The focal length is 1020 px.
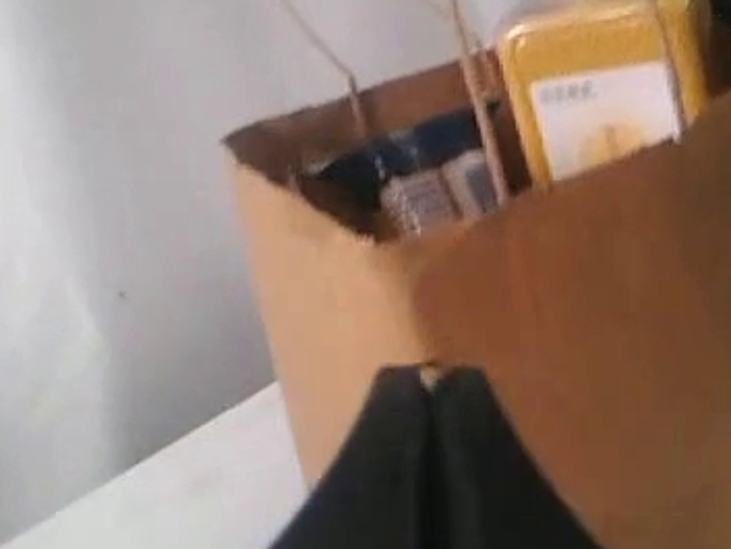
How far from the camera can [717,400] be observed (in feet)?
1.275

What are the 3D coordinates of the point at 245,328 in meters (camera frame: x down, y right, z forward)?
(0.046, -0.105, 0.909)

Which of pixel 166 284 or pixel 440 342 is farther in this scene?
pixel 166 284

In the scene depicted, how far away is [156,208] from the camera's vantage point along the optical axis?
2.773 feet

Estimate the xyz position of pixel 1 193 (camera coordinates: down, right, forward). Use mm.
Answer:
(-62, -273, 784)

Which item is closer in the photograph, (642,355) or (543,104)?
(642,355)

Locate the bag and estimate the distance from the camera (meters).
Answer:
[628, 318], 0.356 meters

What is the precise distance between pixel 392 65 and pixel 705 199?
621 millimetres

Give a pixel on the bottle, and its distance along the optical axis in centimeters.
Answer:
(603, 77), 39.7 centimeters

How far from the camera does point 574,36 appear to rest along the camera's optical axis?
39.4 cm

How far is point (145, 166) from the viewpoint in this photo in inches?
32.84

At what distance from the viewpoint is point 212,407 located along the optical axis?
2.967 ft

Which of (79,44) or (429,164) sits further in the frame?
(79,44)

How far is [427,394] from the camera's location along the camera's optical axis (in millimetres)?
109

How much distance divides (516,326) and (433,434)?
0.810 ft

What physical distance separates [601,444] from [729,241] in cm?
8.7

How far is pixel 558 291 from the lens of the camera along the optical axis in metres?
0.342

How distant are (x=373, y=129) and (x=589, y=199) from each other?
0.487 feet

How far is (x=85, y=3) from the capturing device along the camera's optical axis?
0.782 m
